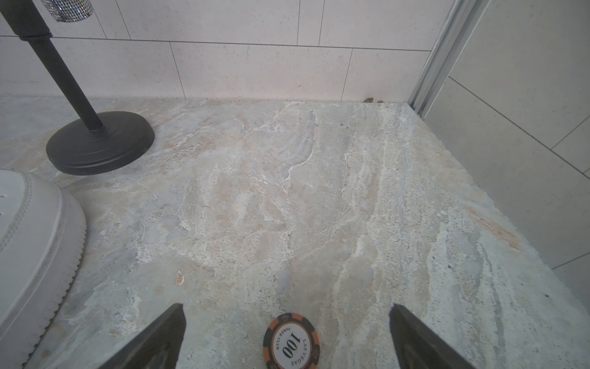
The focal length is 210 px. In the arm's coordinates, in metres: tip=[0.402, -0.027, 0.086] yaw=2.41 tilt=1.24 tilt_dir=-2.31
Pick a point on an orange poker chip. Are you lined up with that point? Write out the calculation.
Orange poker chip: pixel (290, 342)
Going straight down, the gripper lands at: (283, 349)
Gap right in the picture: about 0.006 m
Gap up in the picture: about 0.004 m
Picture right, in the arm's axes = (cos(yaw), sin(yaw)) = (cos(2.41), sin(2.41)) = (-0.744, 0.668)
Picture up, in the arm's axes = (-sin(yaw), cos(yaw)) = (-0.668, -0.744)
Move = gap right * picture right + gap up * picture up = 0.006 * (-0.744, 0.668) + 0.004 * (-0.668, -0.744) = (-0.007, 0.001) m
New position = tip + move = (0.402, -0.027) + (-0.007, 0.001) = (0.395, -0.026) m
Length of the move = sqrt((-0.007)^2 + 0.001^2) = 0.007 m
Lined up (within 0.02 m)? 0.007 < 0.02, so yes
